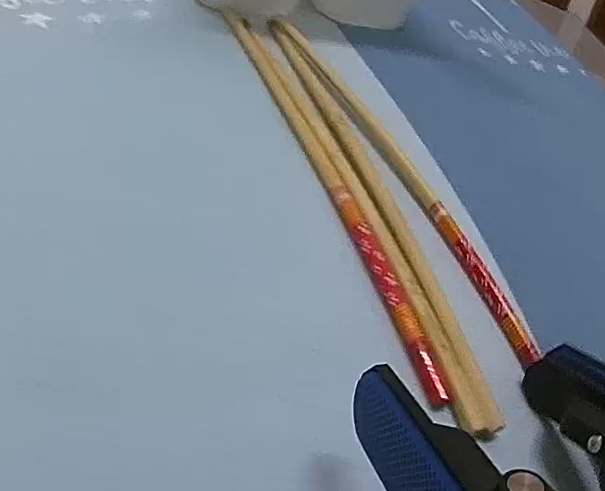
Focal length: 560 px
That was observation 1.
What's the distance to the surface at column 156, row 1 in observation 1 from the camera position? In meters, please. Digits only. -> 0.284
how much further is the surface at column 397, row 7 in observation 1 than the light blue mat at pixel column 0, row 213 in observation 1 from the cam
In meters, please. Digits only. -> 0.165
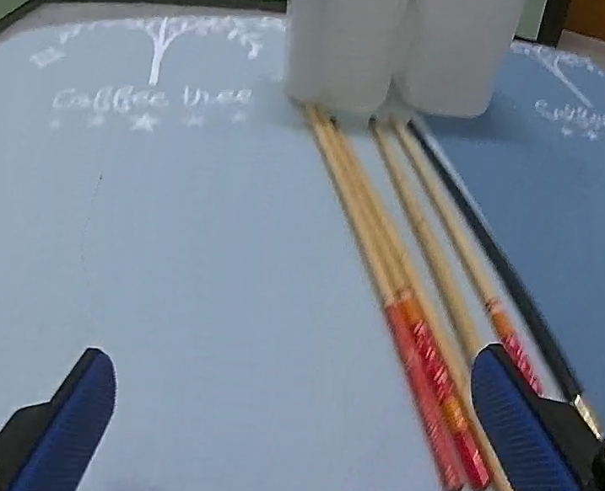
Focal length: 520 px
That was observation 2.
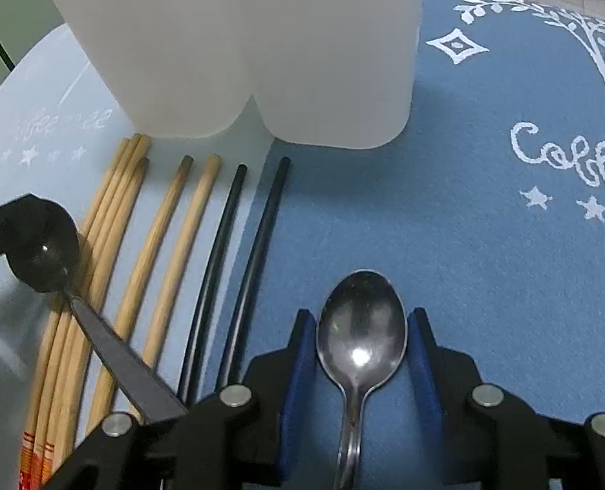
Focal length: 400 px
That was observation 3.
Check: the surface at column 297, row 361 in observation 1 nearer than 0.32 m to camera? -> Yes
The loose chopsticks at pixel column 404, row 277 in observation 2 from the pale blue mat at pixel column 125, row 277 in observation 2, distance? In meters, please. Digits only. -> 0.116
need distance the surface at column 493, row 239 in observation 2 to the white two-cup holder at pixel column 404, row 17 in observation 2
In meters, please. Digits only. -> 0.138
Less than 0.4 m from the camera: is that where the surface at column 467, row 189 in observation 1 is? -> Yes
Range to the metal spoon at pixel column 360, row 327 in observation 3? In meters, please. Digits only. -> 0.120
